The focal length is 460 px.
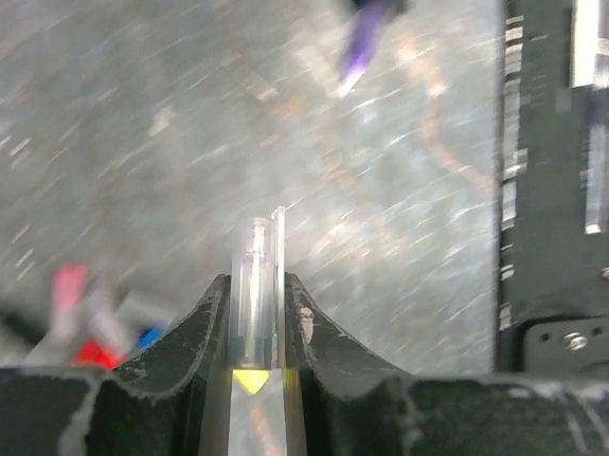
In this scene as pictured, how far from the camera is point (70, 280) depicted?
0.800 ft

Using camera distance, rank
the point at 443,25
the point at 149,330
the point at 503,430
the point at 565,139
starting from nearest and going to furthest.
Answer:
the point at 503,430, the point at 149,330, the point at 443,25, the point at 565,139

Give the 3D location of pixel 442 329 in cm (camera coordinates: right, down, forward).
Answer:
(9.0, 6.7, 31.2)

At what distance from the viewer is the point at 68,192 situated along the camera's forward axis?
241mm

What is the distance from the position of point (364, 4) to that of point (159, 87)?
137 millimetres

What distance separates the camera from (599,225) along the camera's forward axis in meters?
0.33

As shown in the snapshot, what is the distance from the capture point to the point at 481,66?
294mm

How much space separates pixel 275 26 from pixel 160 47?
66 mm

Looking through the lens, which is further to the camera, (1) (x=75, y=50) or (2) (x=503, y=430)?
(1) (x=75, y=50)

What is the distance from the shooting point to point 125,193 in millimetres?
249

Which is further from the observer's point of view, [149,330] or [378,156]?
[378,156]

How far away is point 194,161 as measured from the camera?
0.26 meters

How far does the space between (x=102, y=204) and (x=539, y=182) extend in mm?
276

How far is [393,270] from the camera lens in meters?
0.30

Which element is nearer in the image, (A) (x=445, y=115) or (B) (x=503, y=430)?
(B) (x=503, y=430)

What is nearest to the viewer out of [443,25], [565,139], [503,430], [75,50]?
[503,430]

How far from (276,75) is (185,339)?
20.4 cm

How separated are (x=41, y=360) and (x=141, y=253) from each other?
0.08 metres

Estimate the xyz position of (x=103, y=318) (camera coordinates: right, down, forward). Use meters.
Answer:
(-0.115, 0.052, 0.251)

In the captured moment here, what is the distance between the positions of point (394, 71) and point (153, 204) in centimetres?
16.3

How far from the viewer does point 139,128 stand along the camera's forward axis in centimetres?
24.7

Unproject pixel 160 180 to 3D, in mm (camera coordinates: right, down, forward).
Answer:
(-82, -27, 253)

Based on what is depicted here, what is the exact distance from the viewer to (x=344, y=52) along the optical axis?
0.27 metres
